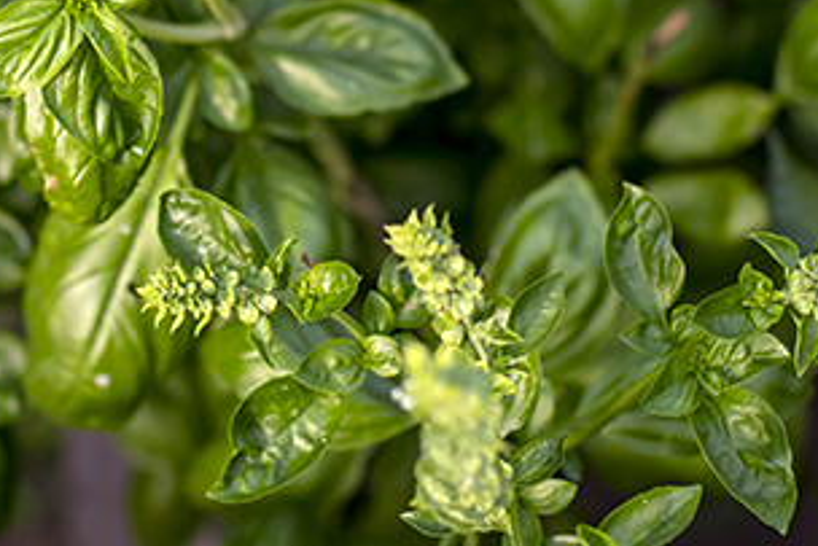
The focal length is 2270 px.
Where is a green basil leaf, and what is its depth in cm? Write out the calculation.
Location: (100, 307)
Opposite edges: (71, 423), (162, 146)
Size in pixels = √((162 − 71)² + (423 − 146)²) = 292 px
Actual size ≈ 5.5 cm
Depth = focal length × actual size / size in pixels = 2270 × 5.5 / 292 = 42.8 cm
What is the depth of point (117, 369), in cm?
42.8
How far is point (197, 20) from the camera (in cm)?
44.7
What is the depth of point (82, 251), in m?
0.428
